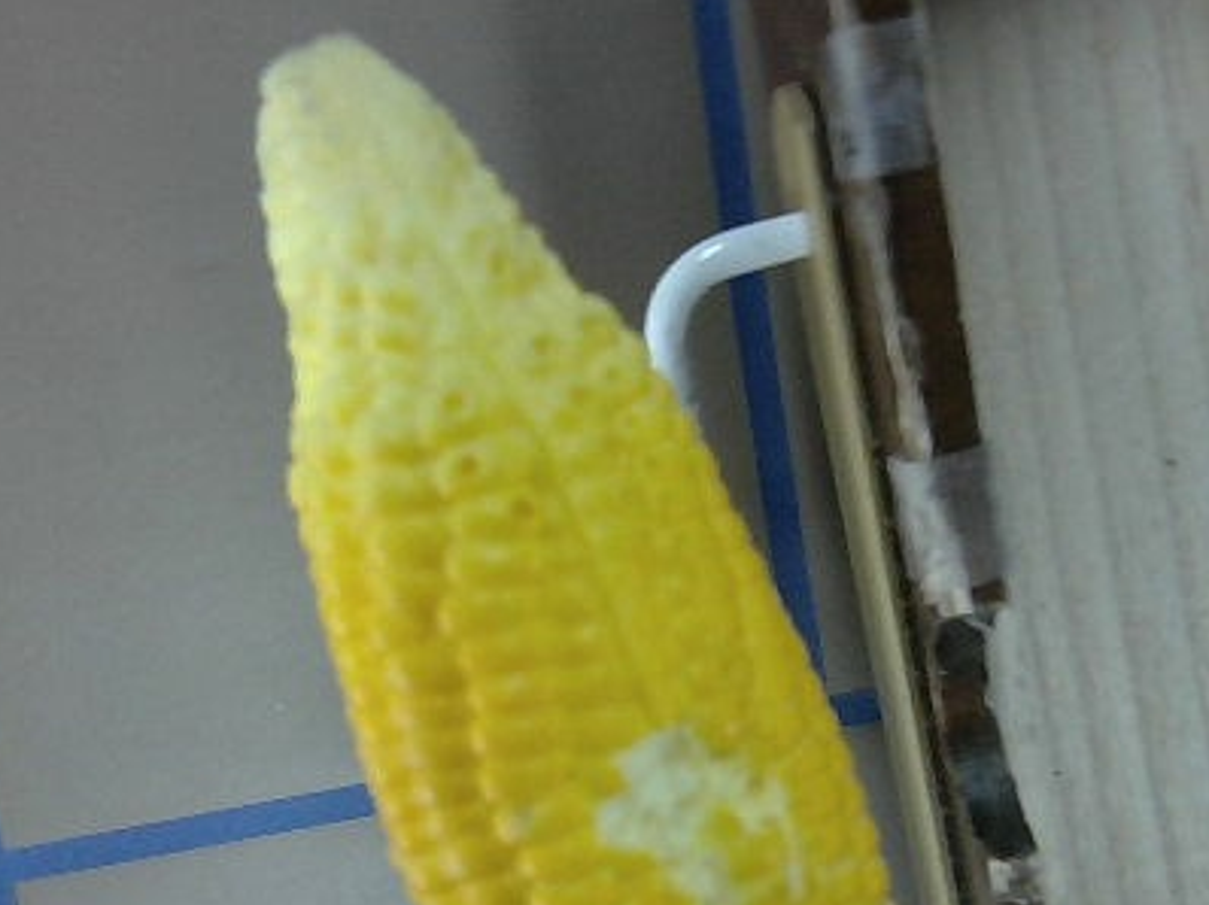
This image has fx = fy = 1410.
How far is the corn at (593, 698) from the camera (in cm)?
12.9
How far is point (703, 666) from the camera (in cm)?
12.3
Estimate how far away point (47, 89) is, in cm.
37.7
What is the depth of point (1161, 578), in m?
0.28
